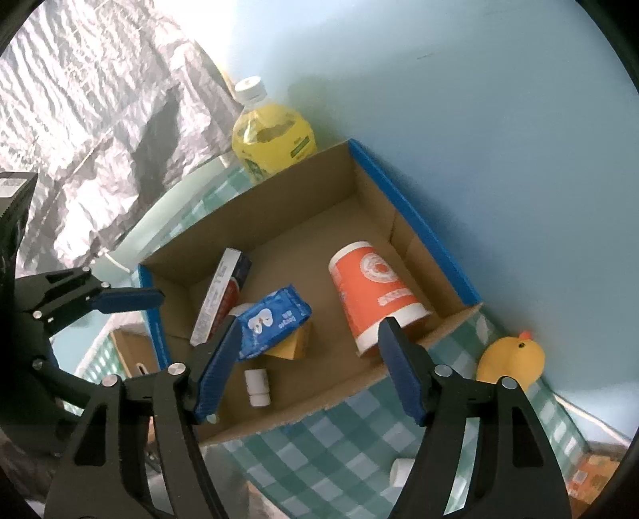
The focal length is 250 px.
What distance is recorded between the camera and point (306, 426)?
250 mm

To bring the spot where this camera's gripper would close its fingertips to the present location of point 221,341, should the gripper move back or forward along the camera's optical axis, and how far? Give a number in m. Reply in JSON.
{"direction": "back", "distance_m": 0.039}

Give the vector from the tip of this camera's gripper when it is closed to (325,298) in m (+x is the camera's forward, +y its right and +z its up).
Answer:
(0.157, 0.014, 0.000)

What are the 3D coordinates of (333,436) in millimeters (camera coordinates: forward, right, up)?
(240, 26, -200)

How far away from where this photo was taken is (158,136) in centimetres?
32.9

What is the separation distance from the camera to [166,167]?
384 mm

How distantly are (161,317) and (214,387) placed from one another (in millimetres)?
216

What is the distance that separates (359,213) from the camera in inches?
12.76

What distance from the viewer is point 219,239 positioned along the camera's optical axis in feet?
0.902

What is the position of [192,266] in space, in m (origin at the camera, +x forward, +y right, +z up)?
(0.289, -0.154, 0.002)

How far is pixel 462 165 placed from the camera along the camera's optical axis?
0.498 feet

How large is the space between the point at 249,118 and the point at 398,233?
0.205m

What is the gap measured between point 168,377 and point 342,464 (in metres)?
0.269

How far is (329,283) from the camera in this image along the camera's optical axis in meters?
0.293

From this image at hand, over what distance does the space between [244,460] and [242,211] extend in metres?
0.320

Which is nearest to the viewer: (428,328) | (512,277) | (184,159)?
(512,277)

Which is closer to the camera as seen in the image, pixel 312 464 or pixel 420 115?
pixel 420 115

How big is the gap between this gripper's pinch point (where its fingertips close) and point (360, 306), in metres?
0.100

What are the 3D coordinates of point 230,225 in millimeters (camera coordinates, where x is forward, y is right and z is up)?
(264, -93, 48)

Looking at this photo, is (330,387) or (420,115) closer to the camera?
(420,115)

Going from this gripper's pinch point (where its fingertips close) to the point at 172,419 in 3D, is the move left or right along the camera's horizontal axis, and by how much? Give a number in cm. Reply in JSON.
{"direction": "left", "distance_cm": 4.0}

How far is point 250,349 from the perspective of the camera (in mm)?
222

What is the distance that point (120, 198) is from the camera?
352 mm

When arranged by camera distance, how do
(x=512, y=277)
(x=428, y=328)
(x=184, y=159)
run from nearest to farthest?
(x=512, y=277)
(x=428, y=328)
(x=184, y=159)

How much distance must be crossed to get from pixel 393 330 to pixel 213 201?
36.4cm

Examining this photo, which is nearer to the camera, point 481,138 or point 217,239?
point 481,138

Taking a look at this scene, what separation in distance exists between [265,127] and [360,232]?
0.176 m
